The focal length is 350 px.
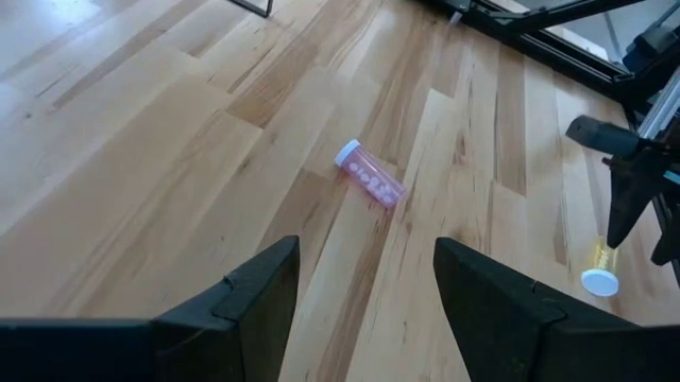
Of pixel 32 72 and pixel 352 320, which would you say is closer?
pixel 352 320

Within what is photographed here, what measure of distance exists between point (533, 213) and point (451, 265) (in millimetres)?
303

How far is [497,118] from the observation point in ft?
1.38

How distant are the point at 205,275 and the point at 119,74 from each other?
0.19 metres

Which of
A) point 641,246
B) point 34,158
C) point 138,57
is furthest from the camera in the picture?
point 641,246

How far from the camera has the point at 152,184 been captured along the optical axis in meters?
0.24

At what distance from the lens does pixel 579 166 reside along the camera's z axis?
41.8 cm

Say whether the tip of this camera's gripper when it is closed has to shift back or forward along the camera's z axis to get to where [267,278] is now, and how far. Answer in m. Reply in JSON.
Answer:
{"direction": "back", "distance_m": 0.035}

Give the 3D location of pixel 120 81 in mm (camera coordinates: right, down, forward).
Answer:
(-184, -93, 283)

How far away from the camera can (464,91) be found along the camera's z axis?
0.43m

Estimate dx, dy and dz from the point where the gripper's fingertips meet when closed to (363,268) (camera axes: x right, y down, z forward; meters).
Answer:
(0.006, 0.038, 0.151)

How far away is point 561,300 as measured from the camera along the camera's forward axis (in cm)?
6.7

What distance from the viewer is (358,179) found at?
0.30 m

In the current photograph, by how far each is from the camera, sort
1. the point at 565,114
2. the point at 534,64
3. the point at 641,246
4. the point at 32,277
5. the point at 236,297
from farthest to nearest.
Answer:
the point at 534,64
the point at 565,114
the point at 641,246
the point at 32,277
the point at 236,297

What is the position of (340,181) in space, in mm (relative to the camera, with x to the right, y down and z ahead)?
(-2, -10, 296)

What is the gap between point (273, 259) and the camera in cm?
8.5

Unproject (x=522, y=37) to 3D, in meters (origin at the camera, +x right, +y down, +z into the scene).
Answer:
(0.275, -0.240, 0.523)

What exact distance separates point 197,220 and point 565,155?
0.42m

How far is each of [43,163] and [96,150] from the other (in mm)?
31

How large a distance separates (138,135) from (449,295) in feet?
0.85

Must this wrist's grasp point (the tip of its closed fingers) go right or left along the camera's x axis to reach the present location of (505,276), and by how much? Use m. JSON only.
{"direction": "right", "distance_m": 0.027}

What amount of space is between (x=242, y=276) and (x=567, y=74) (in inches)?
24.90

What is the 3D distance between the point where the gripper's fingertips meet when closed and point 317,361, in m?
0.14

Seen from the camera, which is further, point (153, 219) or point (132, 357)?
point (153, 219)

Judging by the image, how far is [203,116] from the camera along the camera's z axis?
0.951ft

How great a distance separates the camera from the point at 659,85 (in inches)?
20.00

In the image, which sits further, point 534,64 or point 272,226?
point 534,64
